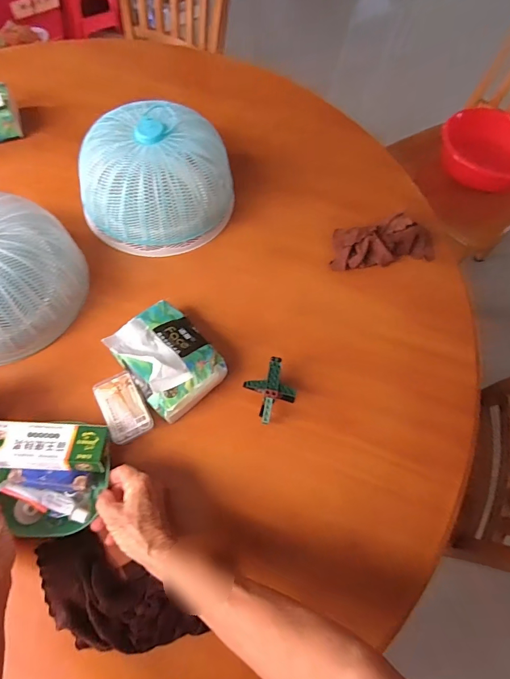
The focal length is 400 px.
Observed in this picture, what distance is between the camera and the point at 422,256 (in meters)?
0.655

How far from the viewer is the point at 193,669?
448 millimetres

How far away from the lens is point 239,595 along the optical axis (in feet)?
1.132

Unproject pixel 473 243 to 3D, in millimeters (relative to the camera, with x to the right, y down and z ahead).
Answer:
(690, -306, 1312)

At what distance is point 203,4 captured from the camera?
115.9 cm

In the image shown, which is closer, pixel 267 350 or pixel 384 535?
pixel 384 535

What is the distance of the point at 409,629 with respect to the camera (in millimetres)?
1372

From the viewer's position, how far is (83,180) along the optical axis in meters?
0.566

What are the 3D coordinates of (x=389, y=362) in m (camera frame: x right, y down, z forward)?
(0.191, 0.033, 0.586)

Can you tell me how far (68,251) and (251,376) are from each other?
1.023ft

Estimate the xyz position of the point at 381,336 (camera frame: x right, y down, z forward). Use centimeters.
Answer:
(18.6, -0.5, 60.3)

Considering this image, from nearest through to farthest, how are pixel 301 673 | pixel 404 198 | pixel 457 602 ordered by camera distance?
pixel 301 673 < pixel 404 198 < pixel 457 602

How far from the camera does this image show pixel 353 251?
610 mm

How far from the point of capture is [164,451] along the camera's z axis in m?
0.500

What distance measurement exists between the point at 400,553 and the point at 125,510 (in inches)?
12.53

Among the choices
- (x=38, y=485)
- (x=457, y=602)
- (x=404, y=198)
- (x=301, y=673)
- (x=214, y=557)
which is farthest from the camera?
(x=457, y=602)

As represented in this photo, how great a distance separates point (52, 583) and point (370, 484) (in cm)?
38.8

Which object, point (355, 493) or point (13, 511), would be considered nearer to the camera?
point (13, 511)

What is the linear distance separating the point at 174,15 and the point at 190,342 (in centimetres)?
125.6

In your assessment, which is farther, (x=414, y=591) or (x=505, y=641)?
(x=505, y=641)

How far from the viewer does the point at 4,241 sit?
18.77 inches

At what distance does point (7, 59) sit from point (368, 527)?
1055 mm

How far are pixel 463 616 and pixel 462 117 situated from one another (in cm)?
152.8
